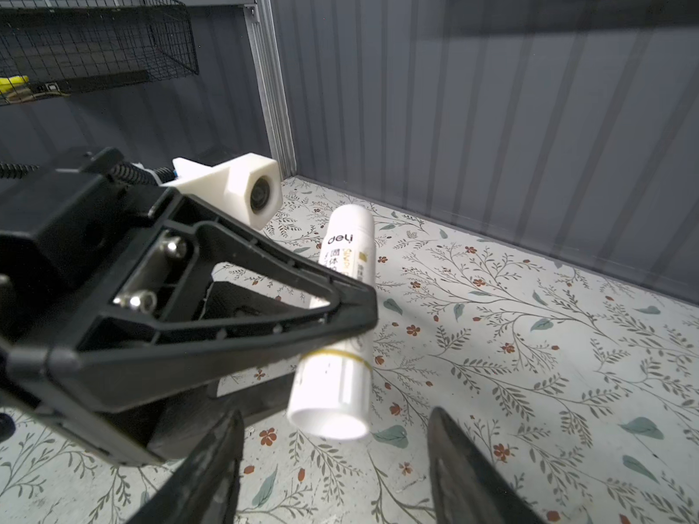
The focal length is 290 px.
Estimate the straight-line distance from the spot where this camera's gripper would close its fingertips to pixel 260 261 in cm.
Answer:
5.6

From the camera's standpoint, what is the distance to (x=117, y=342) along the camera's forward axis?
7.3cm

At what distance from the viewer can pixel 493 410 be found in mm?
300

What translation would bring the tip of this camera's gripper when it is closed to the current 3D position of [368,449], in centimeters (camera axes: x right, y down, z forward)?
(2.2, 11.4, 18.2)

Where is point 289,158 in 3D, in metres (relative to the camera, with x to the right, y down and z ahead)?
(-0.172, -0.276, 0.821)

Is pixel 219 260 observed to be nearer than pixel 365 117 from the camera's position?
Yes

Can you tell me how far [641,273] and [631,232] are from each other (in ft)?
0.194

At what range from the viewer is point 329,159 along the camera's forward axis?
738 millimetres

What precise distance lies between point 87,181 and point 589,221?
0.557 meters

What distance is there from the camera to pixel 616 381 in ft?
1.038

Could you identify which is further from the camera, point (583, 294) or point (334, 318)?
point (583, 294)

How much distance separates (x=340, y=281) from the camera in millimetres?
102

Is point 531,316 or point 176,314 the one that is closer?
point 176,314

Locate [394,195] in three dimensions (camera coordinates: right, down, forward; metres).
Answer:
(0.097, -0.140, 0.657)

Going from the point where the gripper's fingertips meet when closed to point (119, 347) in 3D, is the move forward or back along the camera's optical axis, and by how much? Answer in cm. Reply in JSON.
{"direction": "back", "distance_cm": 2.3}

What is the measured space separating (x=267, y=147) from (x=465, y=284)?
61.5 centimetres

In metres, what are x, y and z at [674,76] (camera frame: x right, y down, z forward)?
(0.347, -0.187, 0.328)

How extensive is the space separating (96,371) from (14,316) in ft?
0.086

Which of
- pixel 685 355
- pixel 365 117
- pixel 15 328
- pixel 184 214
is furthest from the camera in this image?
pixel 365 117

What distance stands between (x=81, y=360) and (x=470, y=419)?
1.038ft

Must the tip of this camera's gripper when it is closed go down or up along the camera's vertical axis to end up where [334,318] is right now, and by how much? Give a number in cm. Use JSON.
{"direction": "up", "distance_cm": 3.2}

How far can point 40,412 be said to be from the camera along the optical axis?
7.8 cm

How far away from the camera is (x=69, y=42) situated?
16.97 inches

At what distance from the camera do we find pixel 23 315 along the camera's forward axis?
69 mm

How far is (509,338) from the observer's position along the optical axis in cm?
36.2

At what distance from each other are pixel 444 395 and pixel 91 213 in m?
0.323

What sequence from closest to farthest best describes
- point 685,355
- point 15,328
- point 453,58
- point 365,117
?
point 15,328, point 685,355, point 453,58, point 365,117
